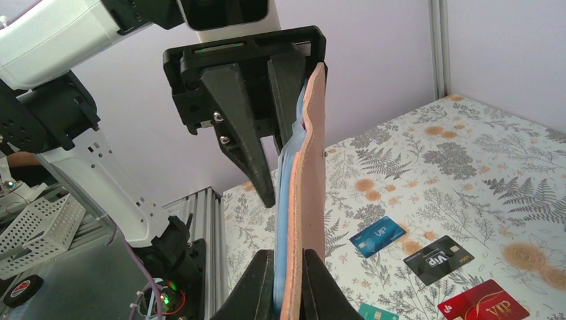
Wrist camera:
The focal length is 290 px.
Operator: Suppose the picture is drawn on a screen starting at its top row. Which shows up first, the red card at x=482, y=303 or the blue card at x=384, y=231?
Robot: the blue card
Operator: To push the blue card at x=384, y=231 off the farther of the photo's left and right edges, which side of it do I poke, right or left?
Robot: right
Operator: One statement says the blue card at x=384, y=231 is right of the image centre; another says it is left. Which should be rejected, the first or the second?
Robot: the second
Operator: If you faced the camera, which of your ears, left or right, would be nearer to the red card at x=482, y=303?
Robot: left
